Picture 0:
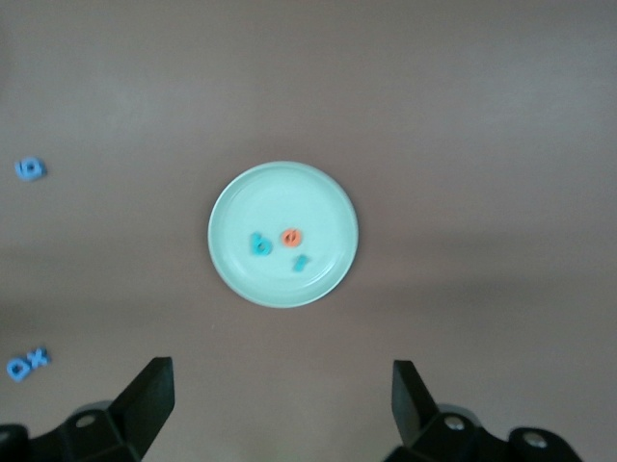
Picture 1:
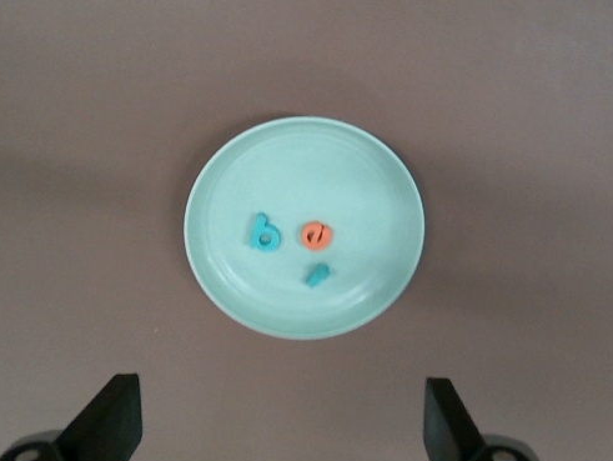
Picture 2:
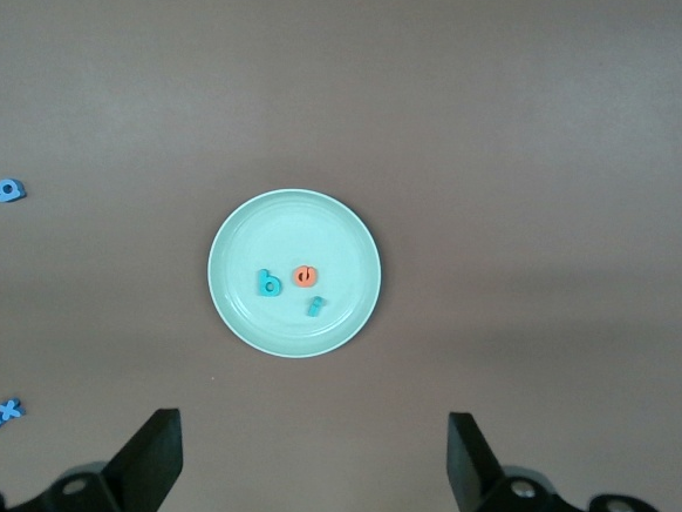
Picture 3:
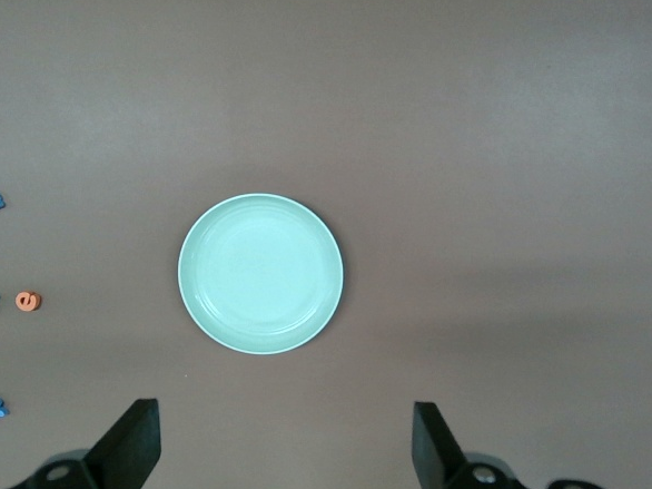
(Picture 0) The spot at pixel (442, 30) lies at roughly 473 millimetres from the camera.
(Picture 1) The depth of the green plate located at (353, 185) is 402 millimetres.
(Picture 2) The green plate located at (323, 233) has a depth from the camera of 527 millimetres.
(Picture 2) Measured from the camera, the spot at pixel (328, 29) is 496 millimetres away.
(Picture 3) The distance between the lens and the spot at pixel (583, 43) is 500 millimetres.
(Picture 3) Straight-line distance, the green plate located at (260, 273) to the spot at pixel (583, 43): 462 millimetres.
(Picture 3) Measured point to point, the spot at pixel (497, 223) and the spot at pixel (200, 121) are 379 millimetres apart.
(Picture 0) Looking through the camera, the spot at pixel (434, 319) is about 549 millimetres away.
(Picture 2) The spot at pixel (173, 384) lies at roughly 577 millimetres from the camera.
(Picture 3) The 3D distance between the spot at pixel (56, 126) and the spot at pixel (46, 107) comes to 24 millimetres.
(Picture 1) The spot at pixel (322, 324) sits 442 millimetres from the camera.
